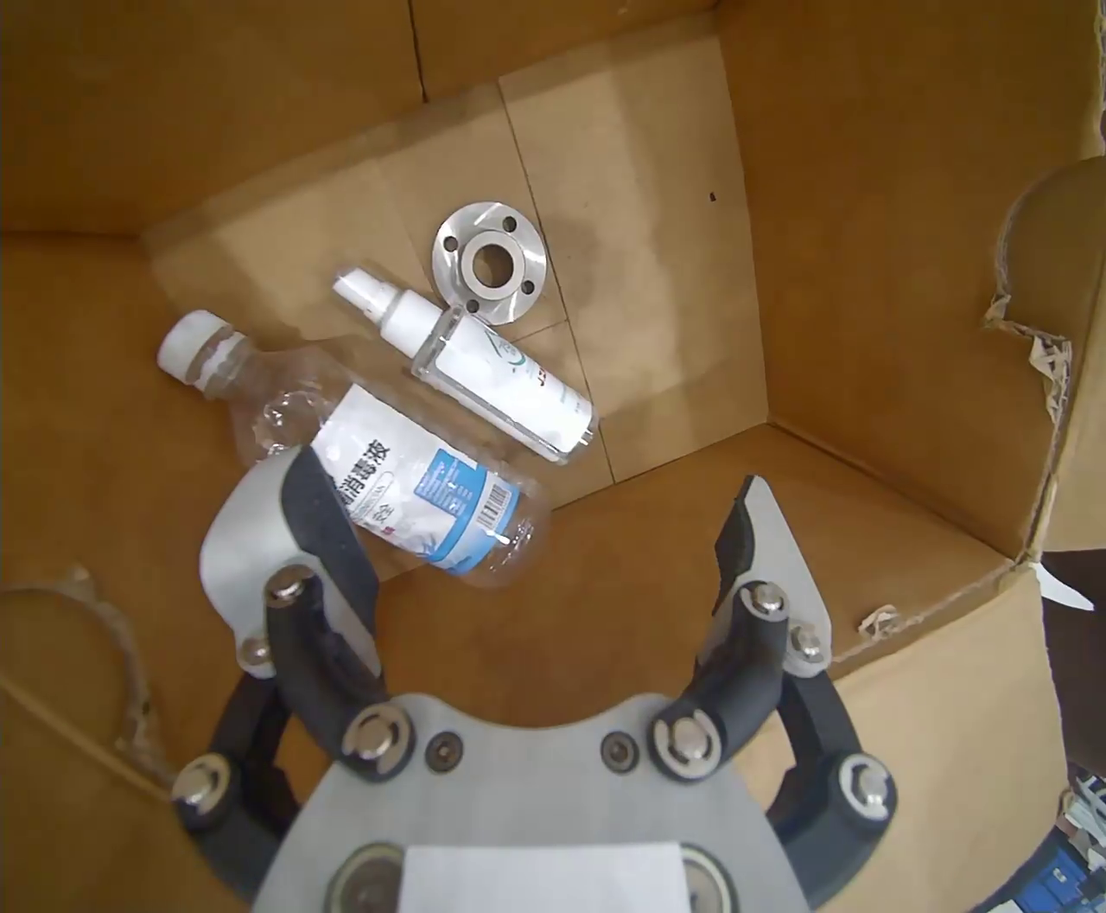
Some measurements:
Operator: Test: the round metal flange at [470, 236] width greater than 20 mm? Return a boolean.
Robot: True
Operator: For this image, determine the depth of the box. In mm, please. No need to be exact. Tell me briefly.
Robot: About 185 mm from the camera.
